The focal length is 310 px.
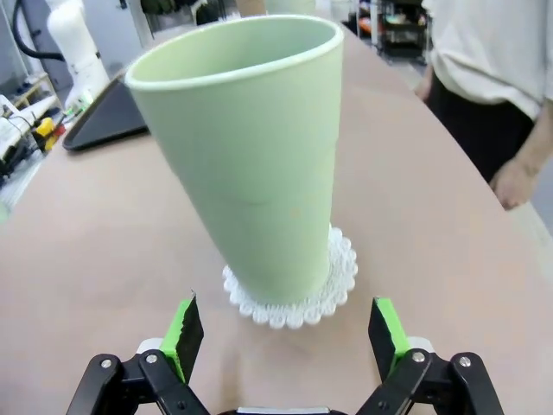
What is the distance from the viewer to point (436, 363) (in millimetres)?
87

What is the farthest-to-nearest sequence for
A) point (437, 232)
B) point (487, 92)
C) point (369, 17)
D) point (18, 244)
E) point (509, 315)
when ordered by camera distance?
1. point (369, 17)
2. point (487, 92)
3. point (18, 244)
4. point (437, 232)
5. point (509, 315)

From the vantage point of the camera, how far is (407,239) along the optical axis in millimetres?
224

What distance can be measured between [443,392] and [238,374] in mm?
129

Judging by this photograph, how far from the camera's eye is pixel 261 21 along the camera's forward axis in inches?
5.32

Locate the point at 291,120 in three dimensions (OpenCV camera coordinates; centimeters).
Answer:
(0.4, -3.0, 9.4)

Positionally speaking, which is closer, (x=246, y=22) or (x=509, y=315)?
(x=246, y=22)

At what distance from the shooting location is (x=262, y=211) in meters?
0.123

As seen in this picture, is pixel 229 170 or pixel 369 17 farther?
pixel 369 17

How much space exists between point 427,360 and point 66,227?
354mm

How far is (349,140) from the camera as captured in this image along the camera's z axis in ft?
1.041

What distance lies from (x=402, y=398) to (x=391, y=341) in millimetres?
31

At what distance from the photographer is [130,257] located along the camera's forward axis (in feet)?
0.827

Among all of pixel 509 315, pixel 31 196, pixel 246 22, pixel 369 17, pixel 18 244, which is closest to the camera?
pixel 246 22

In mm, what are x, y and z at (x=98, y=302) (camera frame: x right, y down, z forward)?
(-150, 71, 224)

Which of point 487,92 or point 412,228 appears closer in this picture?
point 412,228

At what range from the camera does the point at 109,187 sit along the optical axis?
0.330m

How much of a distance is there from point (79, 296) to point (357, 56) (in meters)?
0.541

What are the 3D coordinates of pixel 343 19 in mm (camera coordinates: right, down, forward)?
(901, -2720, 3682)

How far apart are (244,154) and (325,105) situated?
3.2 cm

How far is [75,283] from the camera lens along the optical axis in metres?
0.240

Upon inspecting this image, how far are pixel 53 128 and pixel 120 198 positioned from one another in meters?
0.744

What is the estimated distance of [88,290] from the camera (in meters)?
0.233
